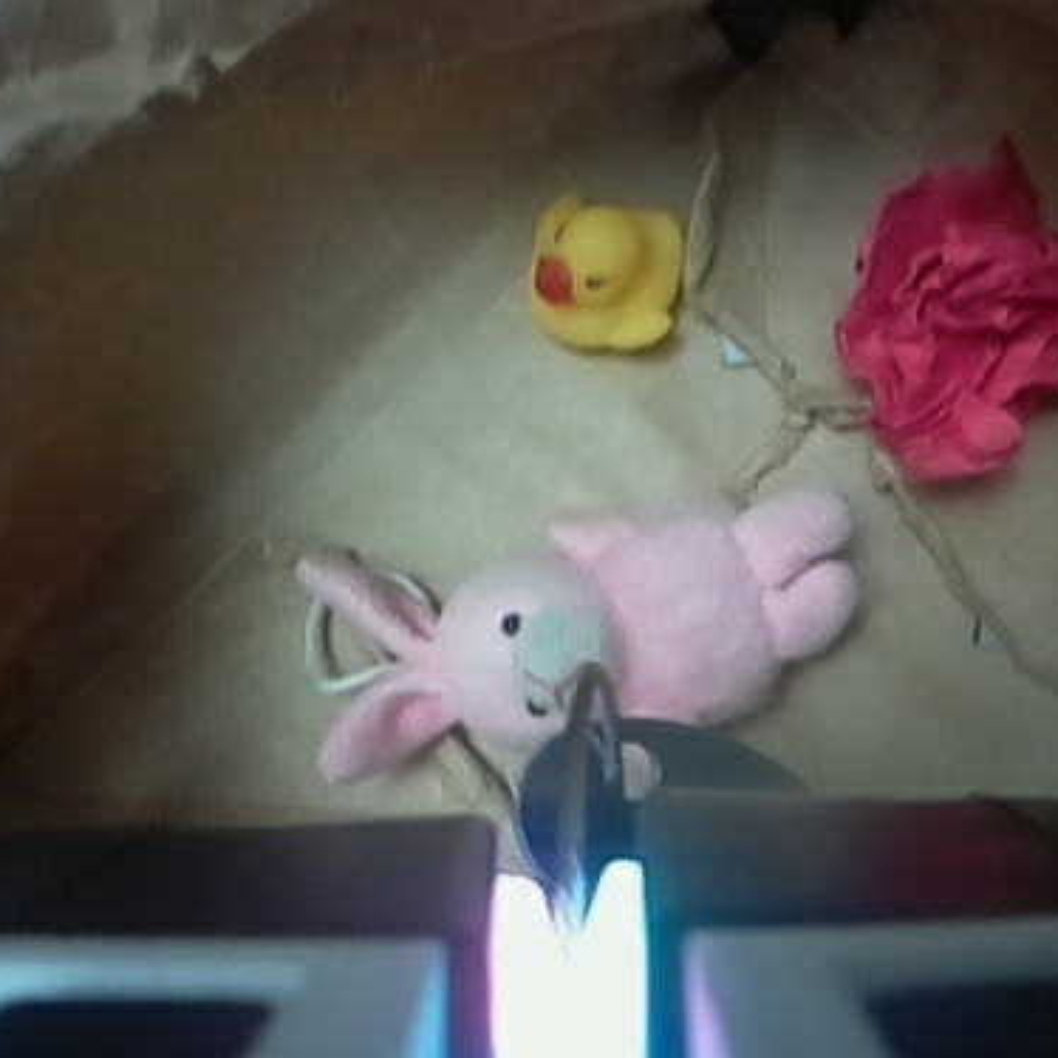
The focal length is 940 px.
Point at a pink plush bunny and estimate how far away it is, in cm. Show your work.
Position in the image: (635, 632)
Opposite edges: (393, 659), (854, 586)
Apparent size = √((854 - 393)² + (659 - 586)²) = 467 px
True size ≈ 8.8 cm
Depth = focal length · true size / apparent size = 940 · 8.8 / 467 = 17.7 cm
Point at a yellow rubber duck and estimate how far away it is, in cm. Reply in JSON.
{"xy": [606, 275], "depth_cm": 18.0}
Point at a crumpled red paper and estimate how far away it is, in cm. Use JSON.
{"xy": [994, 329], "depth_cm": 16.4}
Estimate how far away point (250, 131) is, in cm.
16.7
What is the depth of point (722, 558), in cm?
17.1
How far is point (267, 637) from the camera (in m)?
0.202
